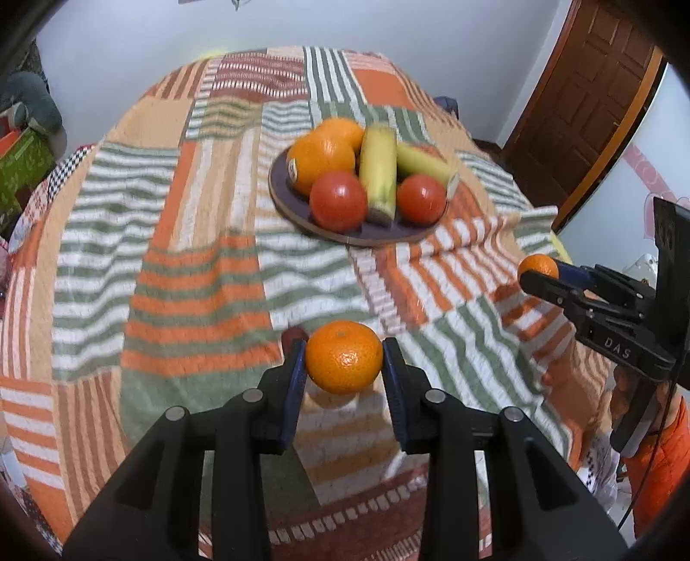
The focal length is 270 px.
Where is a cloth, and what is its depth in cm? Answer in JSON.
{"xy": [189, 275], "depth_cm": 19.3}
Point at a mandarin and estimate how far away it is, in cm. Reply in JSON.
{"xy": [343, 357], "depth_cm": 10.1}
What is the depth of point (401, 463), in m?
0.125
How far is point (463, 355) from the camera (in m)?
0.178
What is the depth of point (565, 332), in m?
0.213
